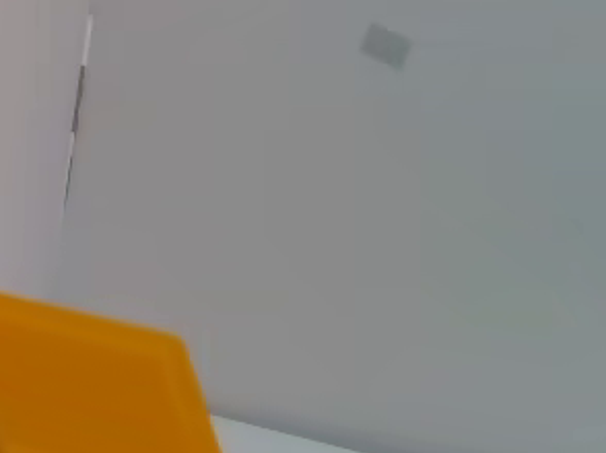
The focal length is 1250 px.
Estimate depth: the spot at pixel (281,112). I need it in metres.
The depth is 0.815 metres.

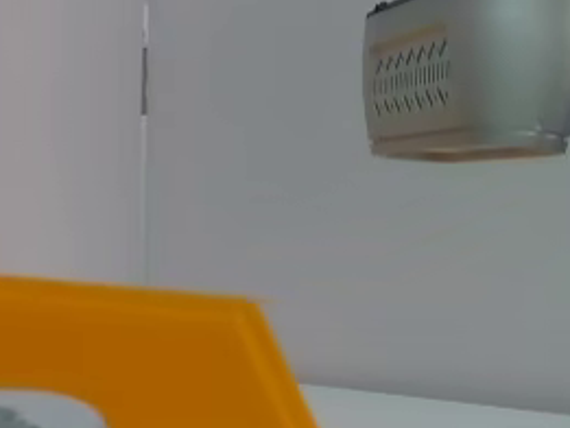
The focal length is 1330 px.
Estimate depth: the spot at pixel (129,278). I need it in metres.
The depth is 0.866 metres.

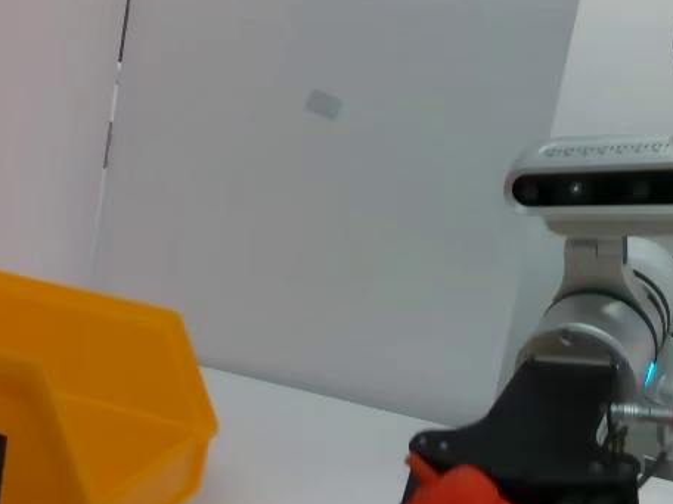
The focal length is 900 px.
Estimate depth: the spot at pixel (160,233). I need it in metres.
The depth is 0.840 metres.

